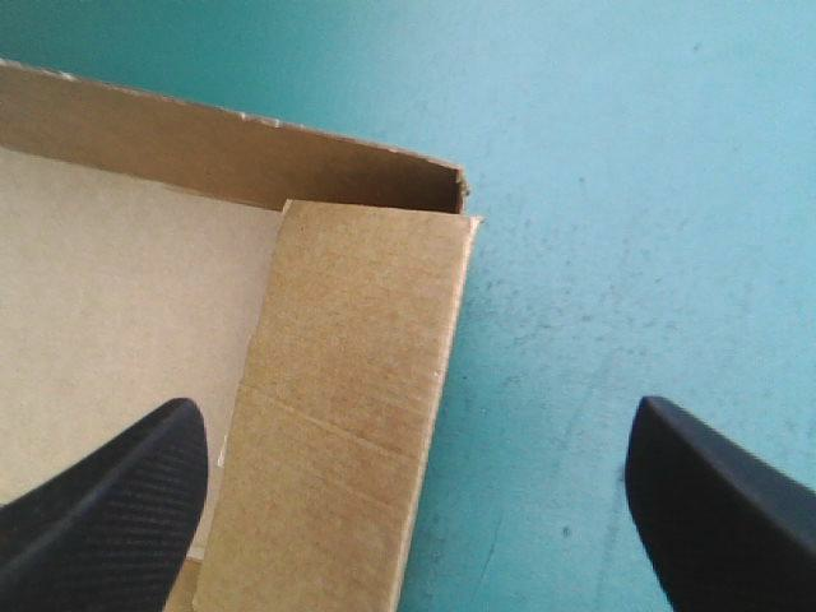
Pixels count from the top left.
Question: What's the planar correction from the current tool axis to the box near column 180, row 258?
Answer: Left 121 millimeters and down 35 millimeters.

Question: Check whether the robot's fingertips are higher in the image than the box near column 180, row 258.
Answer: No.

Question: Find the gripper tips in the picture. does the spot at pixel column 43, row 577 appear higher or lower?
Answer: Lower.

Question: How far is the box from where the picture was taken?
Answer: Roughly 332 millimeters.

